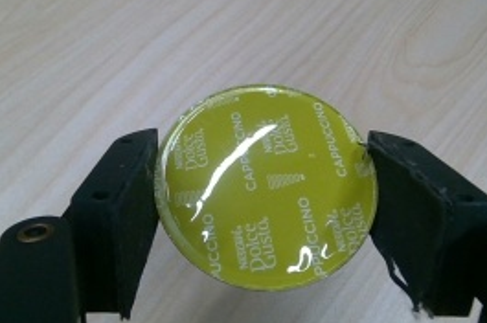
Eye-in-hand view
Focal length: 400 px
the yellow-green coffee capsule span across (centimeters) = 4.7
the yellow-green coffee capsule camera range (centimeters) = 8.4
